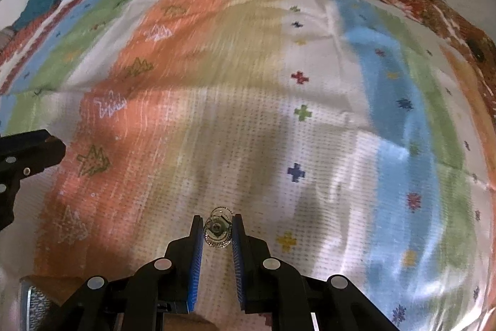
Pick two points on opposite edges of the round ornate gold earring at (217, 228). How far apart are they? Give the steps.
Real span ≈ 2.5 cm
Opposite edges: (216, 248), (220, 206)
Span in pixels = √((220 - 216)² + (248 - 206)²) = 42 px
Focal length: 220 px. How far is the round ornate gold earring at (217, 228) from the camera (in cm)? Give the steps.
Distance from the camera = focal length · real span / span in pixels = 220 · 2.5 / 42 = 13.1 cm
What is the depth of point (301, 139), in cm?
18.3
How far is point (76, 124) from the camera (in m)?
0.20
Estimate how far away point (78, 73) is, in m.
0.23
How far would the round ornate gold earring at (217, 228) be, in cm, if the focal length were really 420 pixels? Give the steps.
Distance from the camera = focal length · real span / span in pixels = 420 · 2.5 / 42 = 25.0 cm
